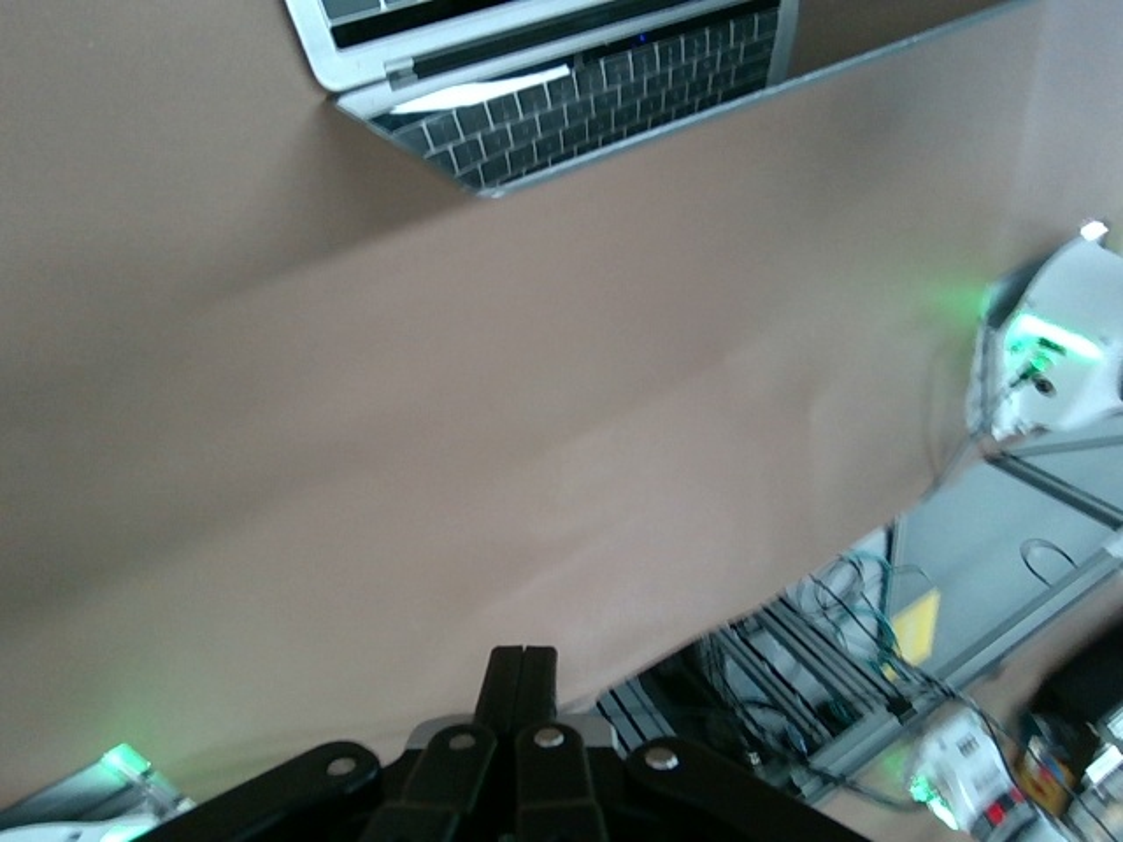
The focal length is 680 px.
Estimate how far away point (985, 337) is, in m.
0.722
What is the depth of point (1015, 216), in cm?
64.8
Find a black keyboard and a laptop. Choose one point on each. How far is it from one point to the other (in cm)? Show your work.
Black keyboard: pixel (622, 95), depth: about 40.2 cm
Laptop: pixel (504, 92), depth: about 36.8 cm
Offset across the image: about 6.8 cm
Depth offset = 40.2 - 36.8 = 3.4 cm
Straight-line distance = sqrt(offset across the image^2 + depth offset^2) = sqrt(6.8^2 + 3.4^2) = 7.6 cm
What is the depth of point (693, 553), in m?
0.648
